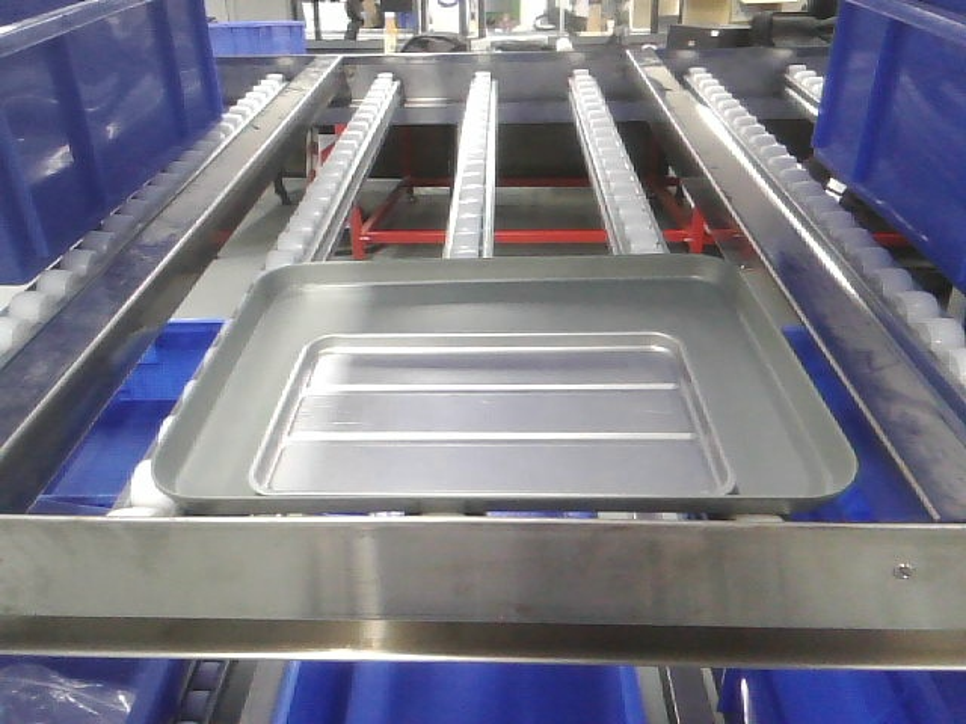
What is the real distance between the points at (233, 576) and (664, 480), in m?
0.210
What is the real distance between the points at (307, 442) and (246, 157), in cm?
45.0
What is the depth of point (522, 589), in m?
0.343
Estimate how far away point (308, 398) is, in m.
0.429
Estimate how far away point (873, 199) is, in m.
0.648
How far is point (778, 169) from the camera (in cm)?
76.9
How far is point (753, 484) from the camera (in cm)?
37.0
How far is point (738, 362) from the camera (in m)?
0.457
